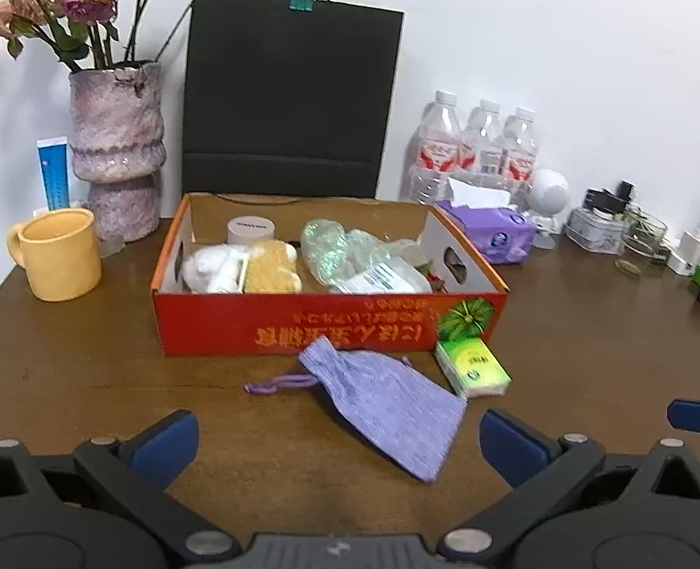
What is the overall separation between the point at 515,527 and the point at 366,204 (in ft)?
1.735

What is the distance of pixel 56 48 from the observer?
0.374 metres

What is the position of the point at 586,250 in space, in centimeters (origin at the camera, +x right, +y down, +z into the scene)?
(44.4, -6.7, 74.8)

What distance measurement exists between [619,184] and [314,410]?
2.572 feet

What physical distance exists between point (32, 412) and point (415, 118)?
2.055 ft

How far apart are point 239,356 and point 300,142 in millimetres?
275

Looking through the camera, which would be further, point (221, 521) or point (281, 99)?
point (281, 99)

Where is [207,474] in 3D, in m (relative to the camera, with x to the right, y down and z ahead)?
(-0.098, 0.131, 0.276)

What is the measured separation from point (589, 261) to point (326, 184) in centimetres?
48.2

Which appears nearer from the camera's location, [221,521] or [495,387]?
[221,521]

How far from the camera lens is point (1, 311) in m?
0.383

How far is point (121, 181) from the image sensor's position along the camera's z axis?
1.646 ft

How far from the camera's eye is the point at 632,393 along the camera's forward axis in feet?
1.326

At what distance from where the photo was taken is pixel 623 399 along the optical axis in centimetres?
39.5

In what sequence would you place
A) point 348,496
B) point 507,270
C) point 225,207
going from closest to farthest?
point 348,496 < point 225,207 < point 507,270

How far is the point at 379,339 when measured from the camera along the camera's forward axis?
16.00 inches

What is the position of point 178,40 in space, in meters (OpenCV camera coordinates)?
(-0.233, -0.339, 0.513)

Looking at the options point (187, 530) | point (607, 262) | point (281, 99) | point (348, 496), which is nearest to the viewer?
point (187, 530)

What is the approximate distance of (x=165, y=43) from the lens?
1.566ft

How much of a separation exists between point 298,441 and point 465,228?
0.373 m

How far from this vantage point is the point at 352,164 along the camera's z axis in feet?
1.781

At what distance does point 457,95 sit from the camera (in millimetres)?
639

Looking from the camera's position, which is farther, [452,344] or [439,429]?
[452,344]
